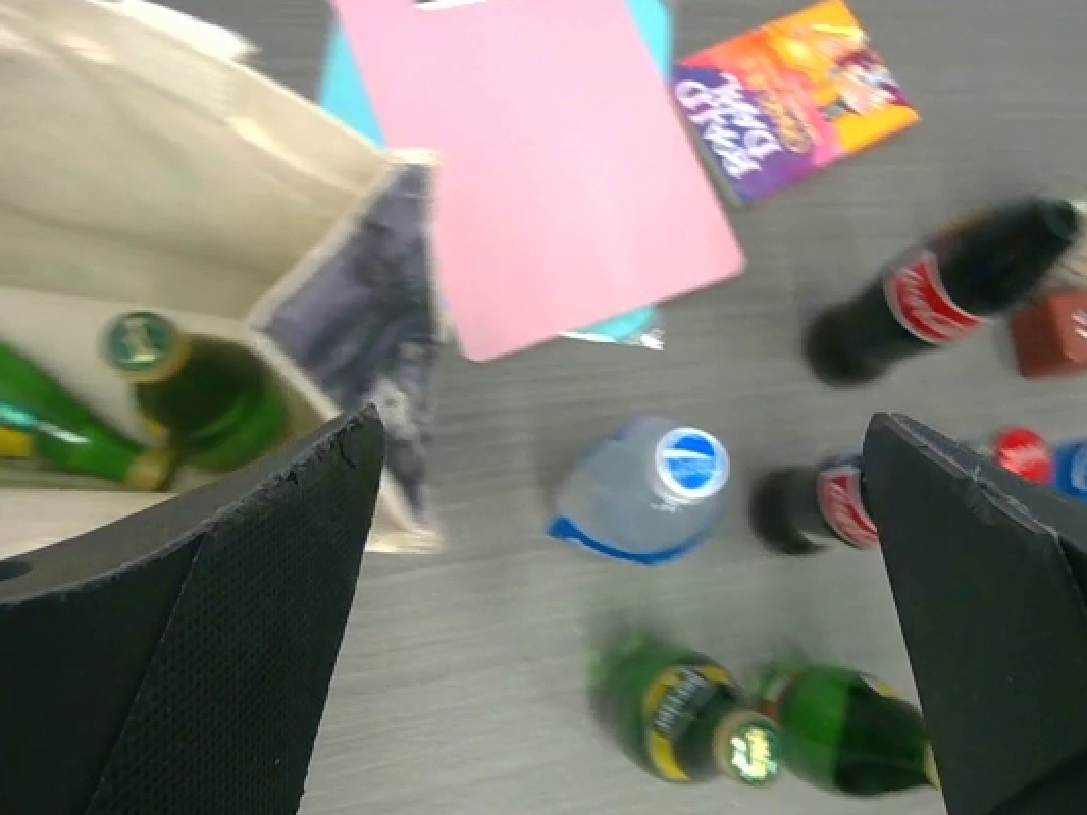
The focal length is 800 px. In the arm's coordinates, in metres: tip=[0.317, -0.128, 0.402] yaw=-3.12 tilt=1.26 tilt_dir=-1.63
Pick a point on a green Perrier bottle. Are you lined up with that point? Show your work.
Green Perrier bottle: pixel (674, 708)
Spot straight below the gripper: (491, 577)
Error right in the picture ~ 0.084 m
Error up in the picture ~ -0.068 m
Picture right, in the arm's axes = (cos(yaw), sin(yaw)) = (cos(-3.12), sin(-3.12)) = (-1.000, -0.022)
Picture up, in the arm's axes = (-sin(yaw), cos(yaw)) = (0.022, -1.000)
Move = error right * picture right + error up * picture up = 0.084 * (-1.000, -0.022) + (-0.068) * (0.022, -1.000) = (-0.085, 0.066) m
Target = tip + move = (0.317, -0.128) + (-0.085, 0.066) = (0.232, -0.062) m
Distance to move = sqrt((-0.085)**2 + 0.066**2) = 0.108 m
Lined up (within 0.02 m)? 0.108 >= 0.02, so no
